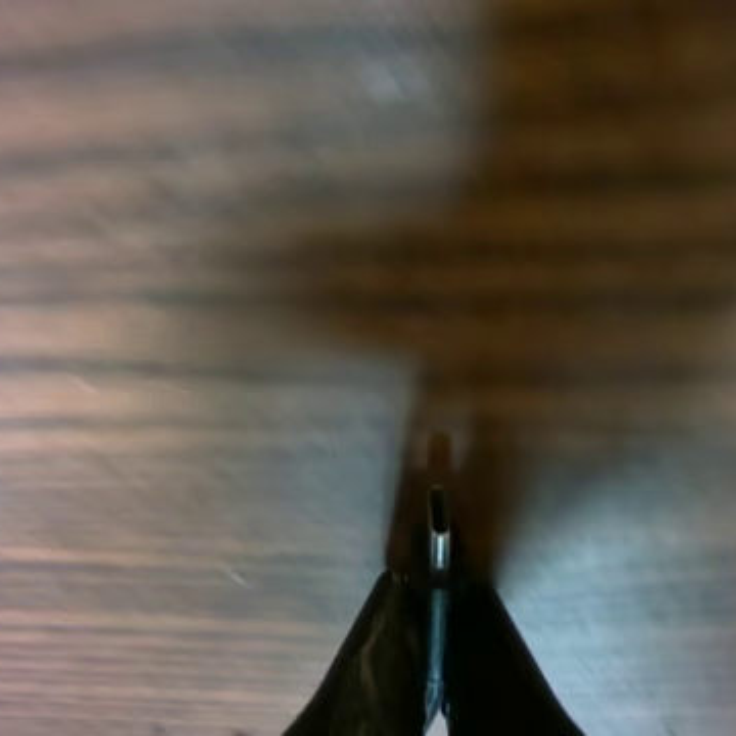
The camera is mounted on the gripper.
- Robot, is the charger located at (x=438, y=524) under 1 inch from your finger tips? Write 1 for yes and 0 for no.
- 1
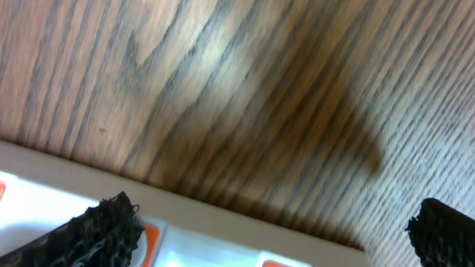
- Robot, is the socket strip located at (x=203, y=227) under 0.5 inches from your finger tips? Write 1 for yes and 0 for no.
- 0
